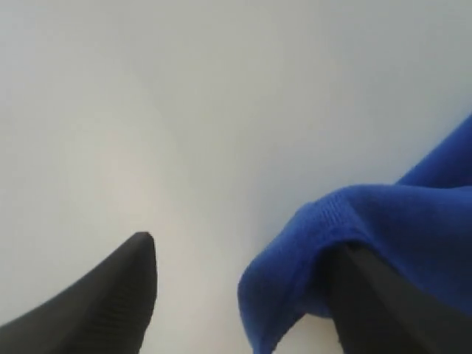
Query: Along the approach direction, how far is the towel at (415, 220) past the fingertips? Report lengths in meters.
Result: 0.013 meters or so.
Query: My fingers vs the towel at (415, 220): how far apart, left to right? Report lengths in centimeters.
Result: It comes to 6.3 centimeters to the right.
